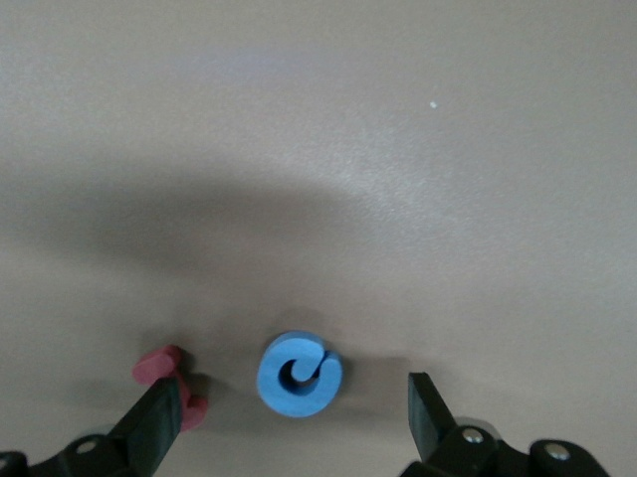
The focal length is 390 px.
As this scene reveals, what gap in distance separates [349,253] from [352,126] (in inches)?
1.88

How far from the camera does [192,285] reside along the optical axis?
14.6cm

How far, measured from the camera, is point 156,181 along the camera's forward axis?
0.140 metres

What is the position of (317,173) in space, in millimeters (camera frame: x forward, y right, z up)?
(144, -1, 25)

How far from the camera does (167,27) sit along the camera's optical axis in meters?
0.134

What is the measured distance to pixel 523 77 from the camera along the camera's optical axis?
0.144 meters

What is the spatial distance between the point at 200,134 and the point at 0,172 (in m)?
0.071

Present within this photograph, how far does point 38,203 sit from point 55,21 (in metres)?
0.063

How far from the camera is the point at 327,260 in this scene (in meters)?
0.148

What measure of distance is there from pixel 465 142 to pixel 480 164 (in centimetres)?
1.0

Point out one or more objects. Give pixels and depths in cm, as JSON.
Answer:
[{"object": "curled letter", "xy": [300, 374], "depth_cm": 14.4}]

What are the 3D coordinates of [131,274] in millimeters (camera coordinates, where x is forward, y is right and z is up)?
(143, -71, -13)

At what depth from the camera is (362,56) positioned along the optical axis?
13.9cm

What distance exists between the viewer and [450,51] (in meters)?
0.141

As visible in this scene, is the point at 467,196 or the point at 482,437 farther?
the point at 467,196

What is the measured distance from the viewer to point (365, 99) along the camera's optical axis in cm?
14.1

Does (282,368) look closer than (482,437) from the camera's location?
No
